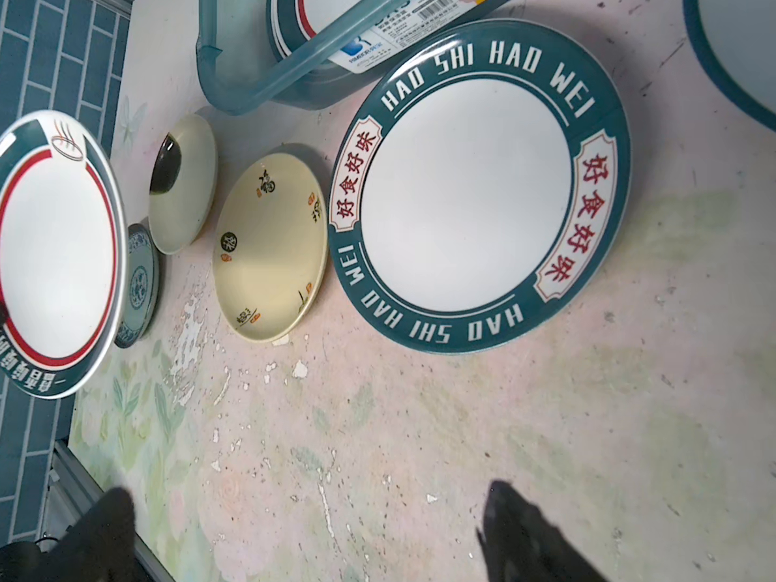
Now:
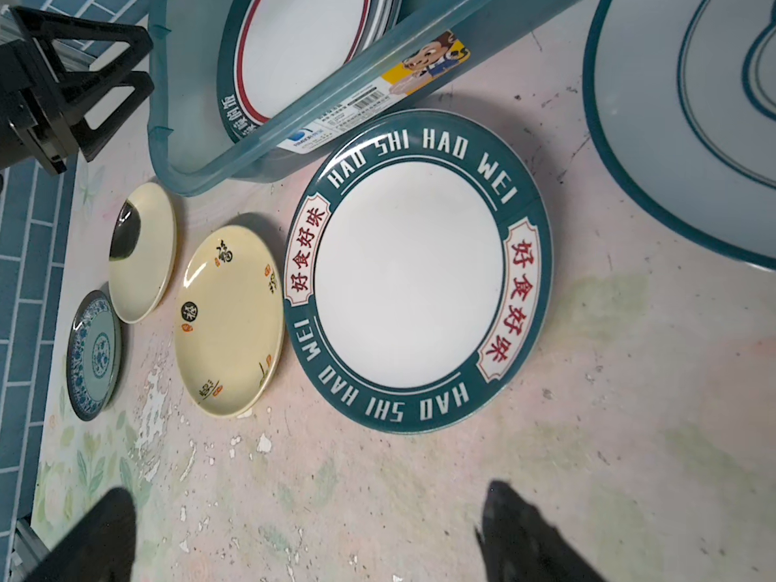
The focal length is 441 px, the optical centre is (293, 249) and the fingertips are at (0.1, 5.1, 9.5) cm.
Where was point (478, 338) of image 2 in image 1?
[537, 259]
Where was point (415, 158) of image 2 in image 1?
[479, 75]
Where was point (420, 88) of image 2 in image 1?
out of view
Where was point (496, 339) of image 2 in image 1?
[557, 259]
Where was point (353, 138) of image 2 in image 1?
[412, 56]
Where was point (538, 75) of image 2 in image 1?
out of view
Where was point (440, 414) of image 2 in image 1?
[490, 334]
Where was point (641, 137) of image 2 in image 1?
[749, 35]
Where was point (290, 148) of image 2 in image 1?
[344, 64]
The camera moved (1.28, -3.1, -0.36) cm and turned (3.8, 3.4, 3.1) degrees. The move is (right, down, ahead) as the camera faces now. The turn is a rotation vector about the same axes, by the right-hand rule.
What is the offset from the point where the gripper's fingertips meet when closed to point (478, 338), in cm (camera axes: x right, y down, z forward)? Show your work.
Match in image 1: (537, 259)
Lens distortion: small, but non-square pixels can throw off triangulation
Estimated depth ~ 24.0 cm
Right of the camera ~ 10.0 cm
Down from the camera ~ 4.5 cm
From the fingertips = (right, down, depth) - fingertips = (10.0, 4.5, 24.0) - (0.1, 5.1, 9.5) = (9.9, -0.6, 14.5) cm
Between the fingers? no
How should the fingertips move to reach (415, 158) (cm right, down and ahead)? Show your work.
Match in image 1: (479, 75)
Lens distortion: small, but non-square pixels can throw off triangulation
Estimated depth ~ 28.2 cm
Right of the camera ~ 7.8 cm
Down from the camera ~ -5.5 cm
From the fingertips = (right, down, depth) - fingertips = (7.8, -5.5, 28.2) - (0.1, 5.1, 9.5) = (7.7, -10.6, 18.7) cm
Between the fingers? no
